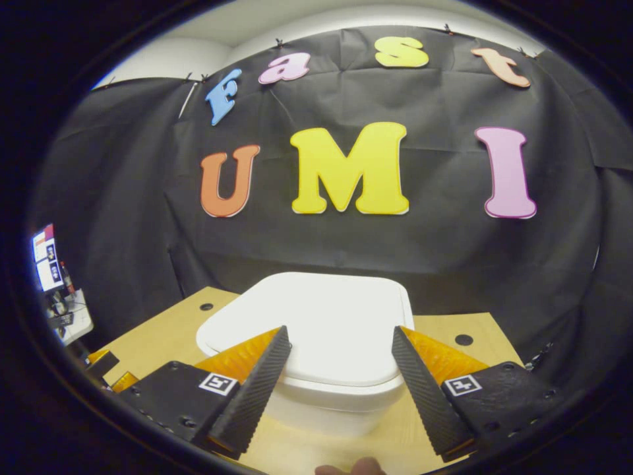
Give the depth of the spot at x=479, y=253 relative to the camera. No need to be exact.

about 446 mm

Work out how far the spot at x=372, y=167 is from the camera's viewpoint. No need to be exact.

about 539 mm

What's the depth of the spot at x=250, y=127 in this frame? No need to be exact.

about 679 mm

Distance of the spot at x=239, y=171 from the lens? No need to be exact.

about 720 mm

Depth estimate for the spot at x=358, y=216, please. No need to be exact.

about 591 mm

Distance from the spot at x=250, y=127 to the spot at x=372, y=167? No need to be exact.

about 510 mm

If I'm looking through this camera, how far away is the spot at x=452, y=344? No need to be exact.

about 405 mm

